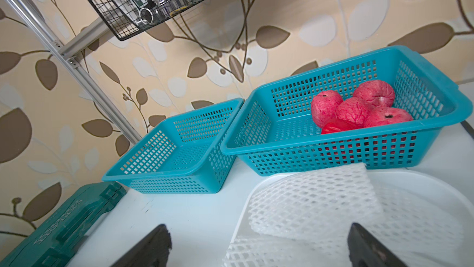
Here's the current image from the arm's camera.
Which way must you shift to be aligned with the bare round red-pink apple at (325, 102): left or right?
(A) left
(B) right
(B) right
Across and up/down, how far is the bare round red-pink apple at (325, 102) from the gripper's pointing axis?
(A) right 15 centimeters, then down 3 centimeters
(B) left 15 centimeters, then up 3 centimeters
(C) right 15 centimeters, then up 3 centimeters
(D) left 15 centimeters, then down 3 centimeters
(A) right 15 centimeters, then down 3 centimeters
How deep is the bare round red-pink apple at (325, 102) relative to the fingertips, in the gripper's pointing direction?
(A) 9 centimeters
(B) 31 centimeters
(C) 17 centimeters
(B) 31 centimeters
